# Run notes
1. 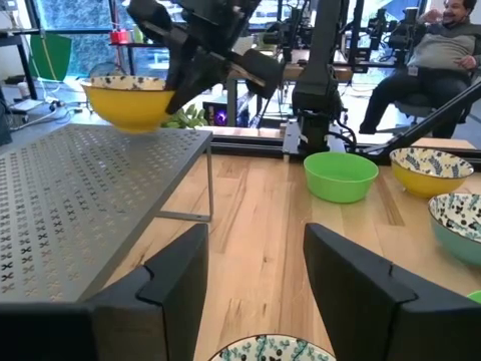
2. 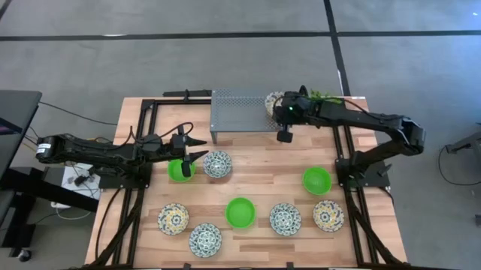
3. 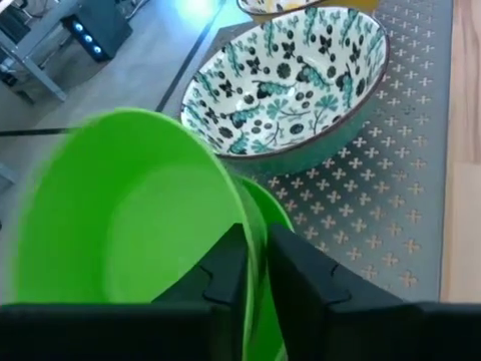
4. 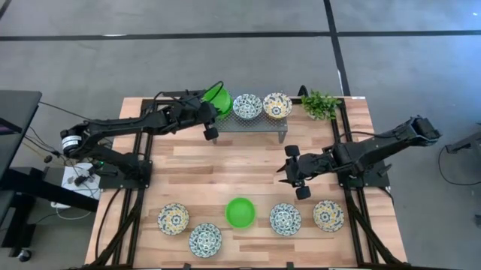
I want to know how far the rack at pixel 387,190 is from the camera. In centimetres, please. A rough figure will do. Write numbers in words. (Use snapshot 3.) Seventeen centimetres.
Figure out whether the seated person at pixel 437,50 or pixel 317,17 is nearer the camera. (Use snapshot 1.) Pixel 317,17.
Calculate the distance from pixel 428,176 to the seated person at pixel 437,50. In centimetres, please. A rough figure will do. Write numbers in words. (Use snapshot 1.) Two hundred twenty-five centimetres.
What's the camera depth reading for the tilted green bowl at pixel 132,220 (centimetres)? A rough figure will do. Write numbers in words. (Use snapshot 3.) Fifteen centimetres.
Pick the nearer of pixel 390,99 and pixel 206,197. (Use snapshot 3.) Pixel 206,197.
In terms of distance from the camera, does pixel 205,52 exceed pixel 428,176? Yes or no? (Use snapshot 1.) No.
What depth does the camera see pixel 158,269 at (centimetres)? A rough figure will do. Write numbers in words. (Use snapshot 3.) Fourteen centimetres.
